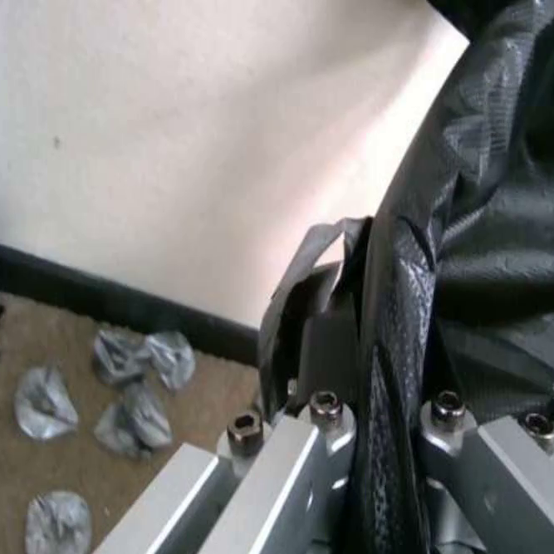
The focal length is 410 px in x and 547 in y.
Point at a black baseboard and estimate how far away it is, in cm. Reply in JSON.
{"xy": [26, 275], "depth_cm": 41.0}
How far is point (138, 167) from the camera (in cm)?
35.8
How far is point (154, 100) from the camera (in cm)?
32.3
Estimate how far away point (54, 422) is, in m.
0.393
